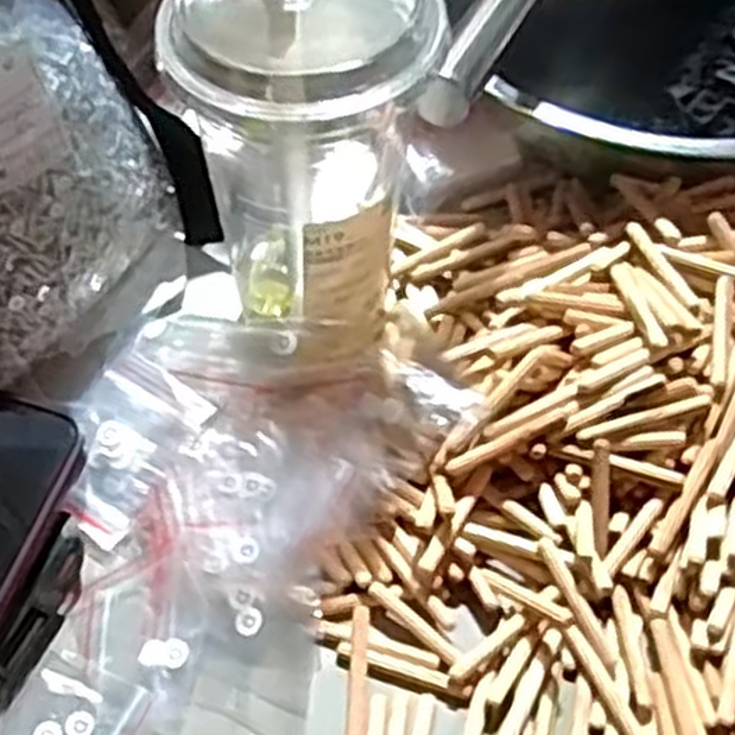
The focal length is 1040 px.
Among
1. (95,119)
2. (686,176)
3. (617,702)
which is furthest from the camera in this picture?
(686,176)

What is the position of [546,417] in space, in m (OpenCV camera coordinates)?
(0.065, 0.019, 0.391)

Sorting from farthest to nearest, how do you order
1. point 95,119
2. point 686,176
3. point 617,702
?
point 686,176 → point 95,119 → point 617,702

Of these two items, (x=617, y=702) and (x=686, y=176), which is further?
(x=686, y=176)

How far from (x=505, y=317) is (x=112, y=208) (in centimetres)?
16.8

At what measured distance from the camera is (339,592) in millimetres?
384

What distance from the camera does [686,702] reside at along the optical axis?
366 millimetres

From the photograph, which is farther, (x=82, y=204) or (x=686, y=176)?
(x=686, y=176)

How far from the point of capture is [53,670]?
0.370 meters

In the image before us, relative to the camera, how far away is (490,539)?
1.284 feet

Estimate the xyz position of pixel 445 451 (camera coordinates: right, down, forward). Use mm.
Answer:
(29, 31, 390)

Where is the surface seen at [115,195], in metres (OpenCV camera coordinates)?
(-0.103, -0.070, 0.422)

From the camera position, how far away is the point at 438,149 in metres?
0.494

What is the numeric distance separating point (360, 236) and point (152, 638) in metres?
0.166

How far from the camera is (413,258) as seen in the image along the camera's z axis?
0.471 m

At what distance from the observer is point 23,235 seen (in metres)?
0.389

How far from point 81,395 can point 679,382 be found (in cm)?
23.6

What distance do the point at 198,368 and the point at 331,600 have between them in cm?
11.5

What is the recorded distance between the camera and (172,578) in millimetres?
388

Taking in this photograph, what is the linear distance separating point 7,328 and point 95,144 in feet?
0.265

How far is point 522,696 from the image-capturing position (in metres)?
0.363
